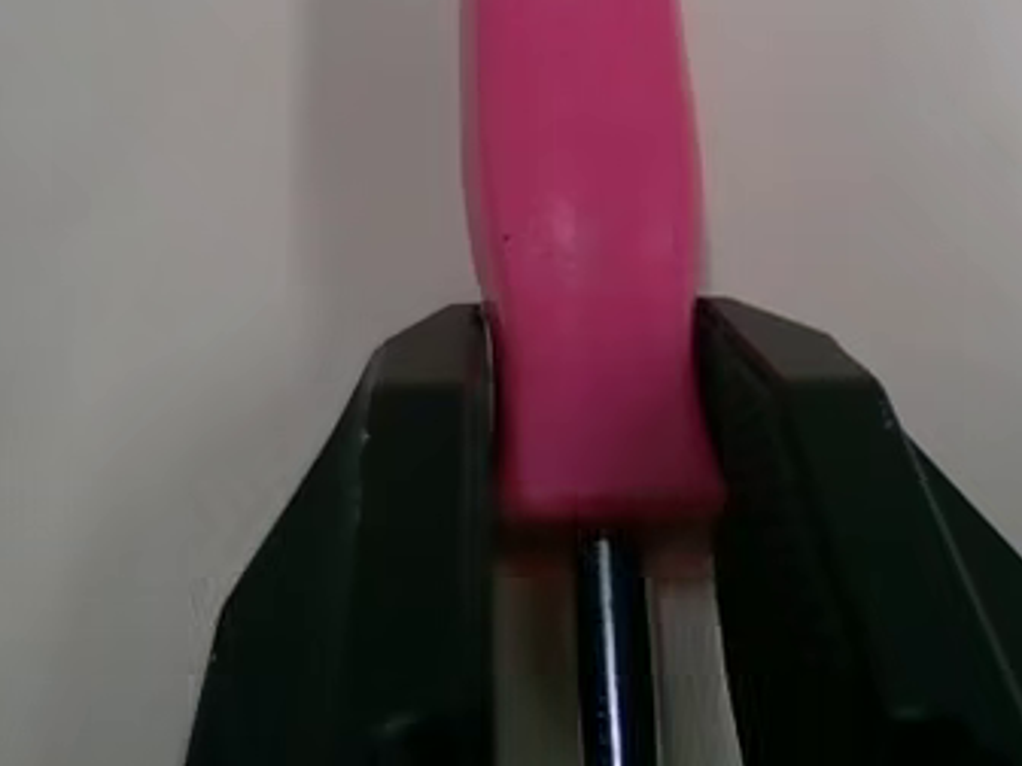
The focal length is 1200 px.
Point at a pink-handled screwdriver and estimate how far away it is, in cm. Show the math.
Location: (576, 238)
Edges: (498, 345), (692, 332)
Apparent size = sqrt((692 - 498)**2 + (345 - 332)**2) = 194 px
Actual size ~ 1.5 cm
Depth = focal length * actual size / apparent size = 1200 * 1.5 / 194 = 9.3 cm
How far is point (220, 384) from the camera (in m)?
0.113
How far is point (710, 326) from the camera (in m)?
0.091
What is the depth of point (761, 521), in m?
0.074
